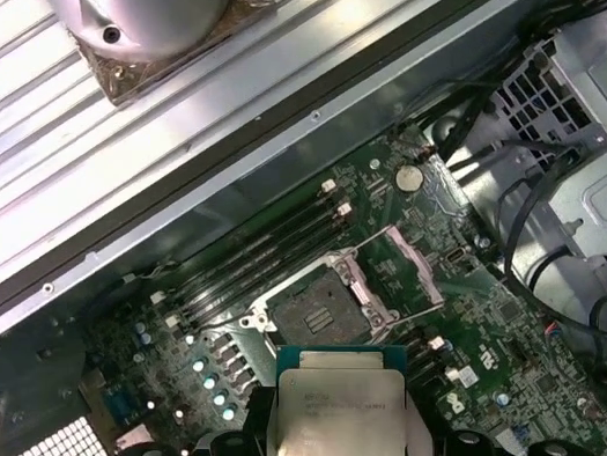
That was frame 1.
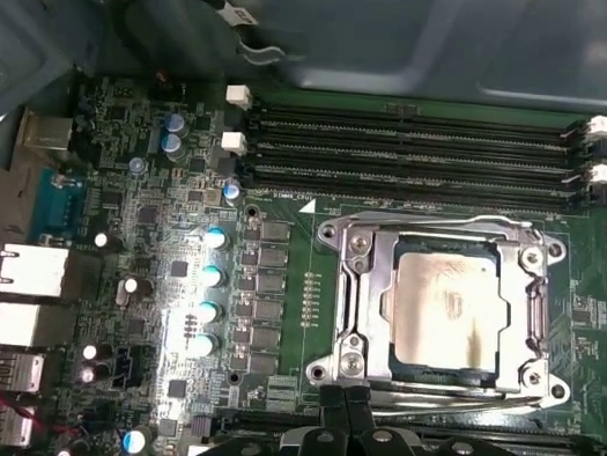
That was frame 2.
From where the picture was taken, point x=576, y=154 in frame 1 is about twenty-eight centimetres away.
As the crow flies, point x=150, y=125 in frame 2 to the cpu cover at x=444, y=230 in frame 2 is thirteen centimetres.
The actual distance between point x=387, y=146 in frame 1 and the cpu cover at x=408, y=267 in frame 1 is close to nine centimetres.
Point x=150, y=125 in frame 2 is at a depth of twenty centimetres.
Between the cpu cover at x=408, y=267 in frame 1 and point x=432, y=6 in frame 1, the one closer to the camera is point x=432, y=6 in frame 1.
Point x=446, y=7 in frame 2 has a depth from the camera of fifteen centimetres.
